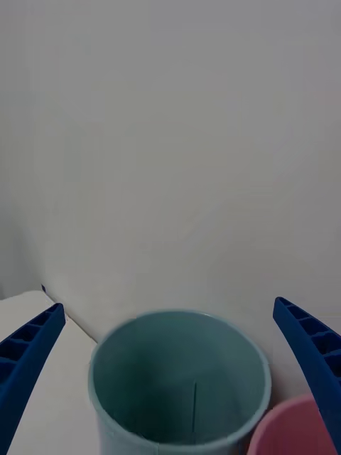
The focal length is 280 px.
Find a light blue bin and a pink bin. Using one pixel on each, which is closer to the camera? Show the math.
Light blue bin: pixel (143, 384), depth ≈ 34.1 cm
Pink bin: pixel (298, 433), depth ≈ 22.2 cm
Depths: 22.2 < 34.1
Closer: pink bin
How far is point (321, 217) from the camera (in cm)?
23.1
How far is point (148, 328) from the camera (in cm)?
32.8
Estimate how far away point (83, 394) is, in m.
0.475
